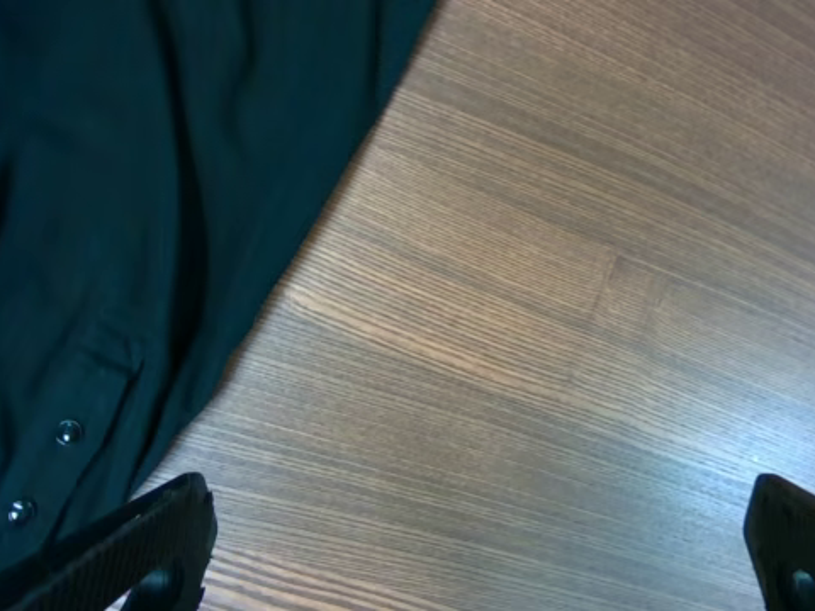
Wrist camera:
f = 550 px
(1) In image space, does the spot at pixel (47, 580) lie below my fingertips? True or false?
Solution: true
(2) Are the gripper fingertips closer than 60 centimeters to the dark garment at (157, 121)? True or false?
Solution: true
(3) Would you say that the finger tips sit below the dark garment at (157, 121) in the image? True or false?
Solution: true
